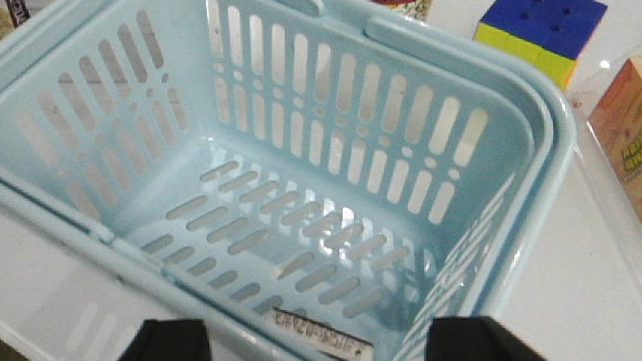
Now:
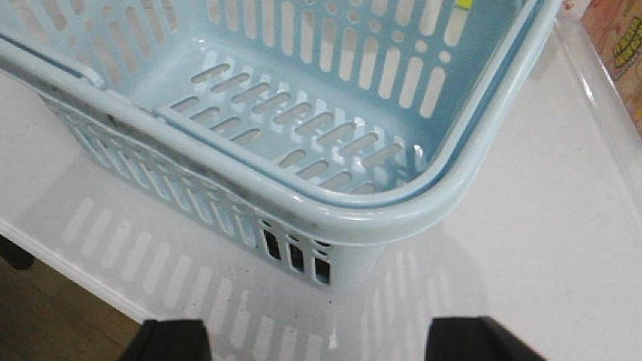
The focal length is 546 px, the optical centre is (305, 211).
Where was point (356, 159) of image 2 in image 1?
[364, 263]
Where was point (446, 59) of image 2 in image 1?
[456, 176]
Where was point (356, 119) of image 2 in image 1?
[364, 220]
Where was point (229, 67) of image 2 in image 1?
[238, 164]
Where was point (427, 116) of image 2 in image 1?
[436, 222]
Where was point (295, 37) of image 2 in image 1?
[304, 141]
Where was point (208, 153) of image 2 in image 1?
[217, 322]
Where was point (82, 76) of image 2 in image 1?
[91, 231]
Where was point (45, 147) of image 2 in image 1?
[51, 249]
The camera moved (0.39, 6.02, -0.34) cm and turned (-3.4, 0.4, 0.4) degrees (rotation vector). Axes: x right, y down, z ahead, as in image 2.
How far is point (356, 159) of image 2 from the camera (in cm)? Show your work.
Same point in image 1: (364, 263)
Lens distortion: small
Corrected for the turn = (364, 263) rotated by (3.4, -0.4, -0.4) degrees = (360, 230)
Shift in y = 230 - 159 = 71 px
Pixels from centre = 230 - 211 = 19 px
Depth = (focal length * move down - pixels from centre * move ahead) / shift = (546 * 6.02 - 19 * (-0.34)) / 71 = (3286.92 - (-6.46)) / 71 = 3293.38 / 71 = 46.4 cm
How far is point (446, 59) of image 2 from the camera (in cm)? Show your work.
Same point in image 1: (456, 176)
Lens distortion: small
Corrected for the turn = (456, 176) rotated by (3.4, -0.4, -0.4) degrees = (452, 142)
Shift in y = 142 - 59 = 83 px
Pixels from centre = 142 - 211 = -69 px
Depth = (focal length * move down - pixels from centre * move ahead) / shift = (546 * 6.02 - (-69) * (-0.34)) / 83 = (3286.92 - 23.46) / 83 = 3263.46 / 83 = 39.3 cm
